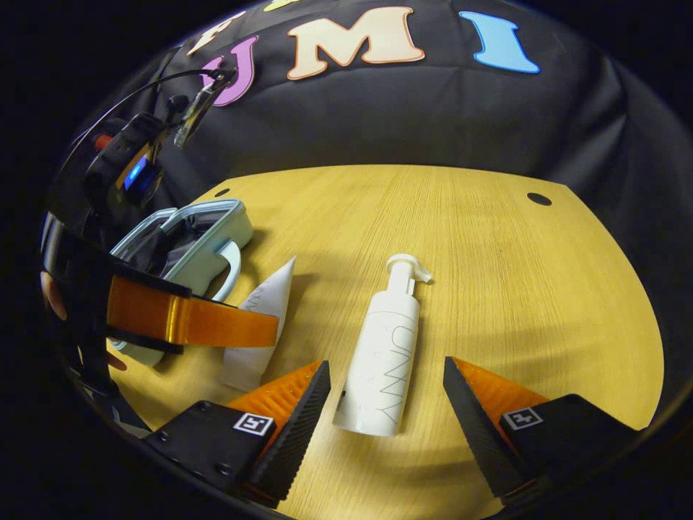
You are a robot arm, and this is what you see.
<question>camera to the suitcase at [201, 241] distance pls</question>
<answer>258 millimetres</answer>
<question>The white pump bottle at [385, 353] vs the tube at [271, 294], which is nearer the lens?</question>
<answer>the white pump bottle</answer>
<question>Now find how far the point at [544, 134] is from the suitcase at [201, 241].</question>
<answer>824 millimetres</answer>
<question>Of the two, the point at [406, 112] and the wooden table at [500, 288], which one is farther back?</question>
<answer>the point at [406, 112]</answer>
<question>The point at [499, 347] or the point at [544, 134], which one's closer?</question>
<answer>the point at [499, 347]</answer>
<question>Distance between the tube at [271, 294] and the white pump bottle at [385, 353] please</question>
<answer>136 millimetres</answer>
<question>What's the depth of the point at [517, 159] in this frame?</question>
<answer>463 millimetres</answer>
